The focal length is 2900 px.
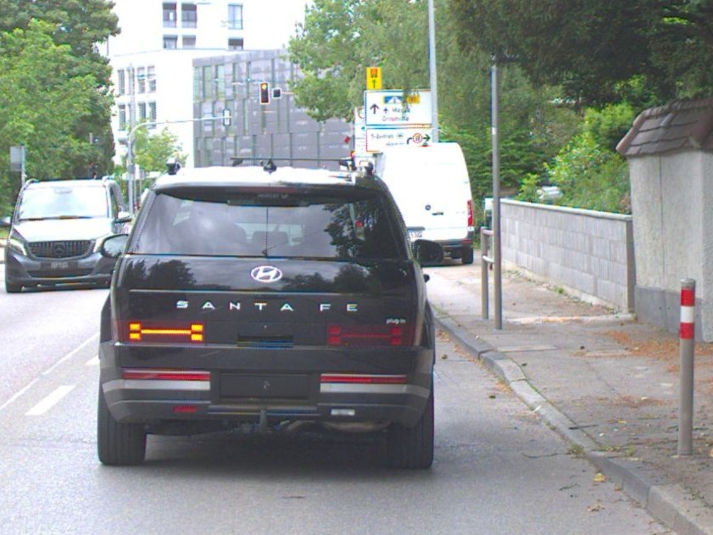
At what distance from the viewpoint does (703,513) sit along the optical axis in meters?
13.5

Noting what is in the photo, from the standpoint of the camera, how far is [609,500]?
15209mm

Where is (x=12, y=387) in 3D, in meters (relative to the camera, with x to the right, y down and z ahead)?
(-2.73, 0.95, 23.02)

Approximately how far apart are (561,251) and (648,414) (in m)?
26.3

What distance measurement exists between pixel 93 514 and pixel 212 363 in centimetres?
129

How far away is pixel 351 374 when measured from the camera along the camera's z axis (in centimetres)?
1520

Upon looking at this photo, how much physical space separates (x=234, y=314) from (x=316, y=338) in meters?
0.46

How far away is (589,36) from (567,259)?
19.0m

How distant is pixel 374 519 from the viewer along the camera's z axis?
1415cm

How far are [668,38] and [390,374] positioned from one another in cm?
1389

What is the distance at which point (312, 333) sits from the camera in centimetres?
1520

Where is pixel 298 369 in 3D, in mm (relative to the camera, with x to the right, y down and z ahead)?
(-300, 528, 15184)

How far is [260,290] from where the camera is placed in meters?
15.1

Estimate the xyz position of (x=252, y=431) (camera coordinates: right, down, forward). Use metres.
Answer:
(-0.57, 0.89, 15.90)

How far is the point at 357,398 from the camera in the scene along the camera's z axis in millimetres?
15205

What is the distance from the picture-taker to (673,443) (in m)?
17.8

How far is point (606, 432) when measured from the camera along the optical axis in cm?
1908
